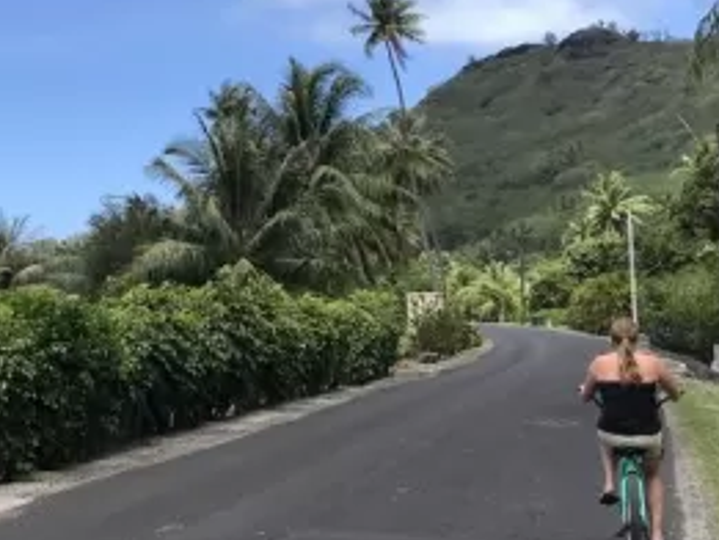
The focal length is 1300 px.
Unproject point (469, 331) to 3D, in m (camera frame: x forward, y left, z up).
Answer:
(59.35, -4.82, -2.73)

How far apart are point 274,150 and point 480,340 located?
30.0m

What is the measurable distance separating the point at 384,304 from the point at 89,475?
2463 centimetres

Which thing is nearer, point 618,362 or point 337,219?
point 618,362

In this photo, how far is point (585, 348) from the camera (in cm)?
5696

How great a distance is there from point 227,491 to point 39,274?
3170 centimetres

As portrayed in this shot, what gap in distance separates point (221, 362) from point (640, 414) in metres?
12.8

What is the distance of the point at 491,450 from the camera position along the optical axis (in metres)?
17.6

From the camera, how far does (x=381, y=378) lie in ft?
122

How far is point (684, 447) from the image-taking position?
20.2 m

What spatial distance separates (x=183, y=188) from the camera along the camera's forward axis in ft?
112

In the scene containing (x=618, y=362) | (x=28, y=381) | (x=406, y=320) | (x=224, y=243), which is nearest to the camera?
(x=618, y=362)

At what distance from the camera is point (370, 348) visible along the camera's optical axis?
1379 inches

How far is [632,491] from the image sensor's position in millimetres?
9513

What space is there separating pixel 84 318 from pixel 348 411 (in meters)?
9.49

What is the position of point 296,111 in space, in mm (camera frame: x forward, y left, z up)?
(39392, 1925, 4805)

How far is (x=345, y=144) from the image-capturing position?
3944 centimetres

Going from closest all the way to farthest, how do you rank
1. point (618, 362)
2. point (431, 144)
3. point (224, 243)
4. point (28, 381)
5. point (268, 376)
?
point (618, 362) < point (28, 381) < point (268, 376) < point (224, 243) < point (431, 144)

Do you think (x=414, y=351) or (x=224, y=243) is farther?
(x=414, y=351)

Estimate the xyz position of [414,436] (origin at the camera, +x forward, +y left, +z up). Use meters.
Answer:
(19.18, -0.77, -2.39)

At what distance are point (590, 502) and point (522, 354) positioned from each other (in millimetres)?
37433

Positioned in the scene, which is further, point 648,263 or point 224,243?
point 648,263

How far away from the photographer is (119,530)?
10675 millimetres
